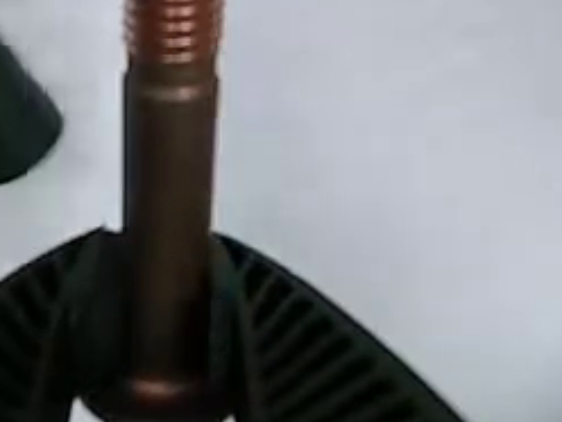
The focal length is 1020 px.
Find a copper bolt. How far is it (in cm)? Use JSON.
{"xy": [173, 30], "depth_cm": 10.8}
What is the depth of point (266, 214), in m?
0.199
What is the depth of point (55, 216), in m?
0.191
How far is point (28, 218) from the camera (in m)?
0.191
